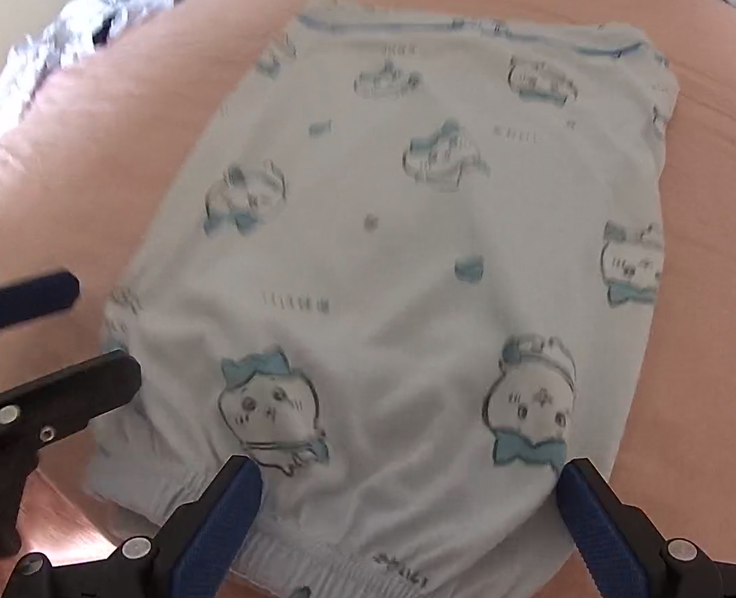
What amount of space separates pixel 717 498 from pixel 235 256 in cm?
20.0

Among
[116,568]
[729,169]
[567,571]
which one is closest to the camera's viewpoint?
[116,568]

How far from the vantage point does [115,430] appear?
0.423ft

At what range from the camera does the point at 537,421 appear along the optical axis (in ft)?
0.358

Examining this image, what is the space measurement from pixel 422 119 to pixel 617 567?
0.618 feet

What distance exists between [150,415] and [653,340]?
0.596 feet

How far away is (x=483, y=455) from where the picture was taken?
10.8 centimetres

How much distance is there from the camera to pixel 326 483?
111mm

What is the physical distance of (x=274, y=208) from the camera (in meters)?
0.170

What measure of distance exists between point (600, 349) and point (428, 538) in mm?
81

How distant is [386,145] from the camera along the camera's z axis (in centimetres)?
18.0

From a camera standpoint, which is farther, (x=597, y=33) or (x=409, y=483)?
(x=597, y=33)

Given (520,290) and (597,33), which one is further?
(597,33)

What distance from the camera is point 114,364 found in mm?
121

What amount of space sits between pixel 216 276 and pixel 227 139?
0.311 ft

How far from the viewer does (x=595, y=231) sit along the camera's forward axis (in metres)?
0.142

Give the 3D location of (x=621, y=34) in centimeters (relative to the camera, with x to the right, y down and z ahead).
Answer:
(18.1, -20.9, 22.8)

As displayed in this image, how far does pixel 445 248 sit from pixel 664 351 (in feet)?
0.292

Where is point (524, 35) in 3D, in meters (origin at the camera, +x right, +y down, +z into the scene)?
(0.099, -0.183, 0.231)

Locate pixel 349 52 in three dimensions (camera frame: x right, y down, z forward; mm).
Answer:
(-16, -159, 237)

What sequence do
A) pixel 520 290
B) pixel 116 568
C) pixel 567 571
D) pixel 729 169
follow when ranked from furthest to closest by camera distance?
1. pixel 729 169
2. pixel 520 290
3. pixel 567 571
4. pixel 116 568

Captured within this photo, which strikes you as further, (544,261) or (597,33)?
(597,33)

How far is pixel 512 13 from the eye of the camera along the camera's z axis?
0.261 m
